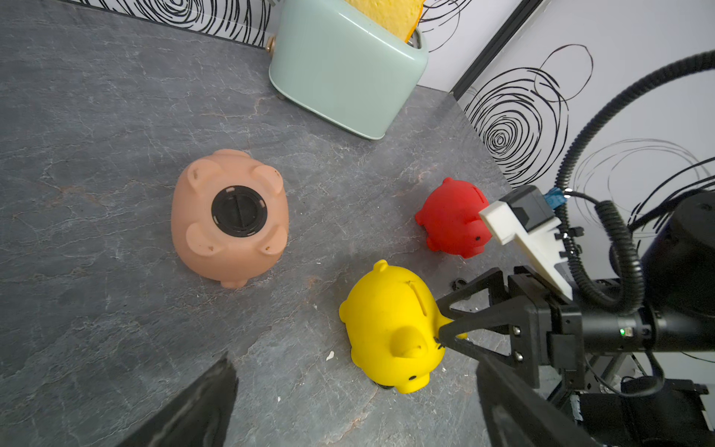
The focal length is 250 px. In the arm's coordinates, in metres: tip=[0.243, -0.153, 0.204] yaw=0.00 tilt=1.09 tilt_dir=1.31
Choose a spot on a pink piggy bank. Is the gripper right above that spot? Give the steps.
Pink piggy bank: at (230, 216)
Going straight down, the gripper lands at: (265, 384)
Gap right in the image ~ -0.065 m
Gap up in the image ~ 0.111 m
Image right, in the arm's axes = (cos(yaw), sin(yaw)) = (cos(0.00), sin(0.00)) = (1.000, 0.000)
Image up, in the arm's axes = (-sin(yaw), cos(yaw)) = (0.000, 1.000)
Move = gap right * image right + gap up * image up = -0.065 * (1.000, 0.000) + 0.111 * (0.000, 1.000) = (-0.065, 0.111) m
Goal = tip + move = (0.243, -0.153) + (-0.065, 0.111) = (0.178, -0.042) m
Distance to move = sqrt((-0.065)**2 + 0.111**2) = 0.129 m
Lined up (within 0.02 m)? 0.129 >= 0.02, so no
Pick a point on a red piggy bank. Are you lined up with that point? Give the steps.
Red piggy bank: at (450, 216)
Going straight down, the gripper lands at: (265, 384)
Gap right in the image ~ 0.222 m
Gap up in the image ~ 0.206 m
Image right, in the arm's axes = (cos(yaw), sin(yaw)) = (cos(0.00), sin(0.00)) = (1.000, 0.000)
Image up, in the arm's axes = (-sin(yaw), cos(yaw)) = (0.000, 1.000)
Move = gap right * image right + gap up * image up = 0.222 * (1.000, 0.000) + 0.206 * (0.000, 1.000) = (0.222, 0.206) m
Goal = tip + move = (0.243, -0.153) + (0.222, 0.206) = (0.465, 0.053) m
Distance to move = sqrt(0.222**2 + 0.206**2) = 0.303 m
Lined up (within 0.02 m)? 0.303 >= 0.02, so no
